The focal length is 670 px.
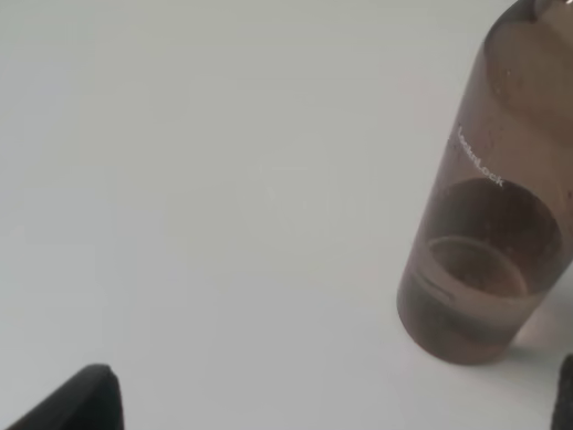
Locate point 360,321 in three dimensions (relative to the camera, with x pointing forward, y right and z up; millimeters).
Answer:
(333, 37, -53)

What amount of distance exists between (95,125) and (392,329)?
0.207m

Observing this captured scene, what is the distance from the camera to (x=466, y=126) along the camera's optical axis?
0.230 m

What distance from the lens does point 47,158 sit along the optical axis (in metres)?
0.379

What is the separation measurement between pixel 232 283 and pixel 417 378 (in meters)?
0.102

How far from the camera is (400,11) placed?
48.7 centimetres

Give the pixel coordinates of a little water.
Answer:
(469, 308)

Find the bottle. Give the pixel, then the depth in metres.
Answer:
(503, 198), 0.232 metres

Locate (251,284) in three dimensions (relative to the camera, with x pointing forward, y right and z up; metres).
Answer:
(0.341, -0.018, -0.035)

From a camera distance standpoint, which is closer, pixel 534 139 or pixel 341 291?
pixel 534 139

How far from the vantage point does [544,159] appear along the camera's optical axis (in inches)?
8.34

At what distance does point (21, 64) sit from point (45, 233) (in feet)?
0.427

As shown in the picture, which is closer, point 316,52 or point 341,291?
point 341,291

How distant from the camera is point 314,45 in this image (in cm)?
45.6

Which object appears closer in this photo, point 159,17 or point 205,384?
point 205,384

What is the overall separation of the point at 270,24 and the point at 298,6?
0.099ft

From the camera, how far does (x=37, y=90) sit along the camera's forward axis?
410 mm

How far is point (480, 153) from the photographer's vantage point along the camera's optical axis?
22.6cm

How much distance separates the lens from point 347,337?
1.074 ft
